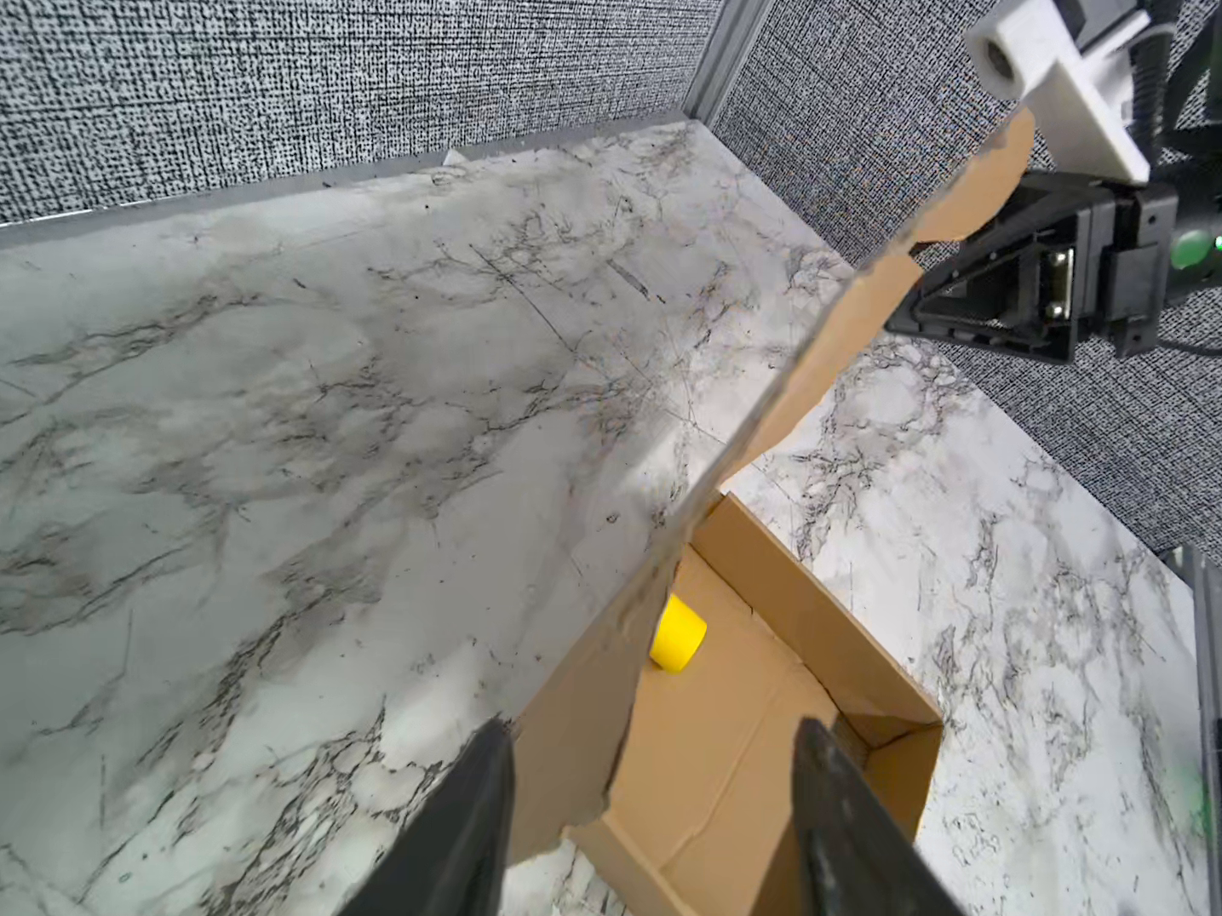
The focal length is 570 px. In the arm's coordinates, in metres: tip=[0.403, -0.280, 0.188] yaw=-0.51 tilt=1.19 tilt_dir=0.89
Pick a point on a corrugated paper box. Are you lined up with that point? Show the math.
Corrugated paper box: at (651, 755)
Where the gripper would land if lowered vertically: (461, 860)
Offset right in the picture ≈ 0.080 m
Offset up in the picture ≈ 0.039 m
Picture right, in the arm's axes = (cos(yaw), sin(yaw)) = (cos(-0.51), sin(-0.51)) = (0.873, -0.488)
Picture up, in the arm's axes = (-sin(yaw), cos(yaw)) = (0.488, 0.873)
Move = offset right × picture right + offset up × picture up = 0.080 × (0.873, -0.488) + 0.039 × (0.488, 0.873) = (0.089, -0.005) m
Target = tip + move = (0.403, -0.280) + (0.089, -0.005) = (0.492, -0.285) m
Distance to move = √(0.089² + (-0.005)²) = 0.089 m
Lined up (within 0.02 m)? 0.089 ≥ 0.02, so no
